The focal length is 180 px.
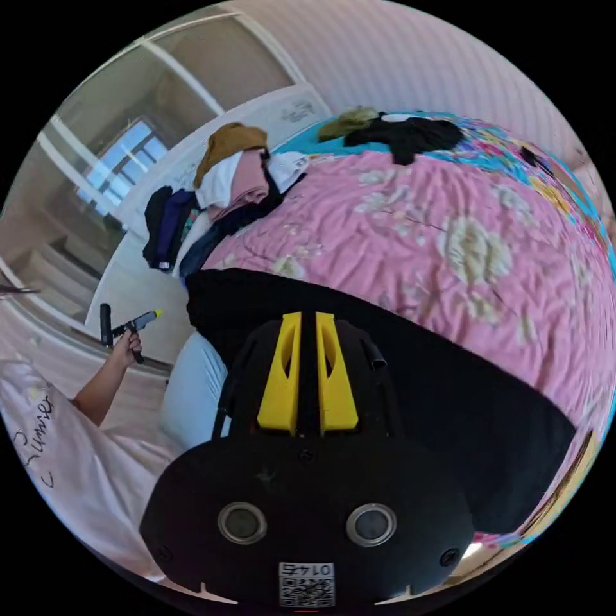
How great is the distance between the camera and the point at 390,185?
0.630m

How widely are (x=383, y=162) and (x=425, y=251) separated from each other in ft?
2.203

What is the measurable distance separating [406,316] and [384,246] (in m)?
0.255

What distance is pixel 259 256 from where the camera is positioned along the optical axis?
2.591 feet

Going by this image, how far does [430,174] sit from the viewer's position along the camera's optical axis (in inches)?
20.92

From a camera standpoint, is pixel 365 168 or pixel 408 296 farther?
pixel 365 168

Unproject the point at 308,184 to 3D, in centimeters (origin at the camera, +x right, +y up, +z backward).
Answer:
(2.3, 75.5, -88.6)

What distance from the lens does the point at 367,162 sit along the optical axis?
0.756 m

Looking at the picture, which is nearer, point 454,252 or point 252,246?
point 454,252

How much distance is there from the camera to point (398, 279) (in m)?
0.473

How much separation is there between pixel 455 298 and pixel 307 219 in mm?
666

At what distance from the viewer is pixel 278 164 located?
0.803 metres

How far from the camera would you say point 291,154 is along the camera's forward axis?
2.787ft

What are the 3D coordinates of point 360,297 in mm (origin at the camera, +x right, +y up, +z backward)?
(158, 49, -498)

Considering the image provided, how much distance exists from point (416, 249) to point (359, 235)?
0.206m

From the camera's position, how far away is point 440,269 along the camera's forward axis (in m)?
0.425

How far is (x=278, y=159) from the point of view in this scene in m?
0.803

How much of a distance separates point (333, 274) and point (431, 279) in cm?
30.2

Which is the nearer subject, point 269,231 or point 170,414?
point 170,414

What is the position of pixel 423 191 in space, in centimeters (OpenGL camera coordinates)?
(48.6, 50.3, -53.6)

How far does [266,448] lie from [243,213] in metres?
1.068
